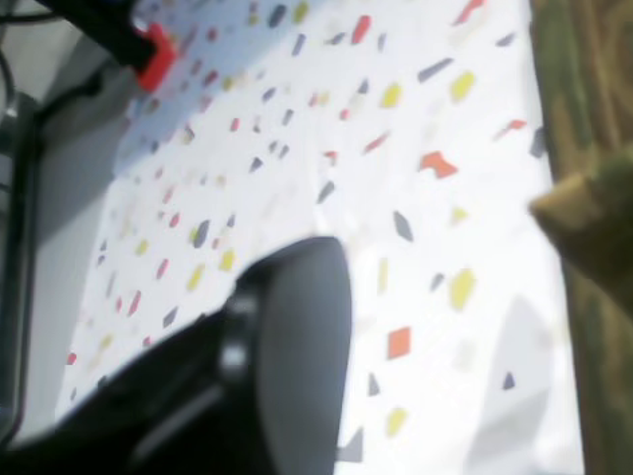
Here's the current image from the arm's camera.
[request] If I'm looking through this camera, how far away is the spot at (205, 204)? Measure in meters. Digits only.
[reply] 0.357
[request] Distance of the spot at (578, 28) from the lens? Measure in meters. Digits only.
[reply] 0.189
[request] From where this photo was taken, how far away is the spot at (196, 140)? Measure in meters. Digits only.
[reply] 0.398
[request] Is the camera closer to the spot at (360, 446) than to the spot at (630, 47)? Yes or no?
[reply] no
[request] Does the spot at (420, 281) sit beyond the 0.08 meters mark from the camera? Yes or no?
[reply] yes
